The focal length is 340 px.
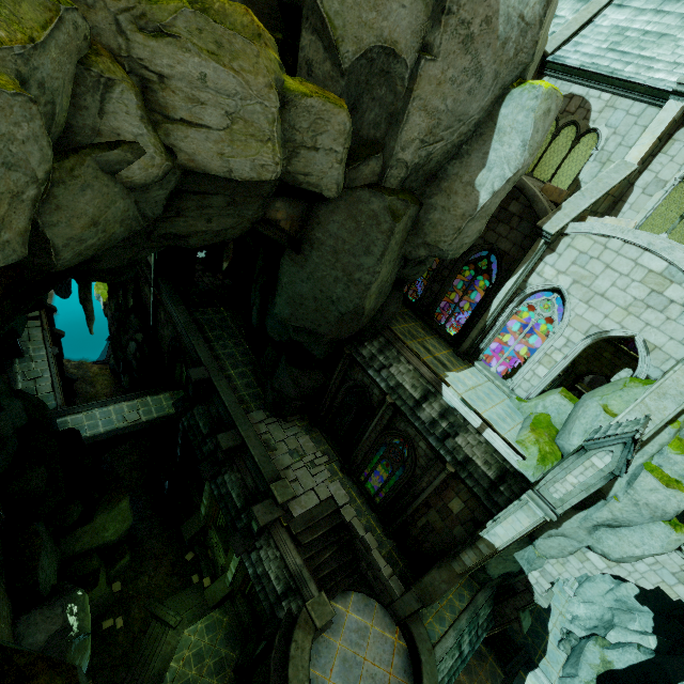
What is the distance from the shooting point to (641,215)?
13367mm

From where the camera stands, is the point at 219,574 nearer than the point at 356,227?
No

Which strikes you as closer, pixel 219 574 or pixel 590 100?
pixel 590 100

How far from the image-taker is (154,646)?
57.6ft

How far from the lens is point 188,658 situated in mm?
17438

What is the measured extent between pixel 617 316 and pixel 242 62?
13368mm

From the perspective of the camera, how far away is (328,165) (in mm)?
9633

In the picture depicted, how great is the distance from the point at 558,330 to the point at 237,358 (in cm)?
1730

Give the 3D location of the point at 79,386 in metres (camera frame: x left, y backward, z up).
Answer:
(23.08, -30.08, -3.90)

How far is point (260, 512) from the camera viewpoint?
1477 cm

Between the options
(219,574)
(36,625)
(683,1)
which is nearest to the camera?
(36,625)

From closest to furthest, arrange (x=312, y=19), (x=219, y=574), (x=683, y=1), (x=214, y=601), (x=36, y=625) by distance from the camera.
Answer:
1. (x=312, y=19)
2. (x=36, y=625)
3. (x=683, y=1)
4. (x=214, y=601)
5. (x=219, y=574)

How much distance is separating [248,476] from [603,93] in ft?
73.8

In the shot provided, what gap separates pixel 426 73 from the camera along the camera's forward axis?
9.00m

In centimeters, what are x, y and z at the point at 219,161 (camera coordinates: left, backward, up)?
(269, -751, 395)

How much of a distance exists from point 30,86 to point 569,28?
20155 millimetres

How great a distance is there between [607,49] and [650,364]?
42.8 ft

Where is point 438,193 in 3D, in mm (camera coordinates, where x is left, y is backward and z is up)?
(-3179, -11242, 4866)

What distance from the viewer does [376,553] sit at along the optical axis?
1530 centimetres

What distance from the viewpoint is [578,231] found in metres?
12.1

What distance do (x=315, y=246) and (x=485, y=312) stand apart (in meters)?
7.95

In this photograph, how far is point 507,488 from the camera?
12.1m

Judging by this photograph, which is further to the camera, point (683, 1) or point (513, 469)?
point (683, 1)
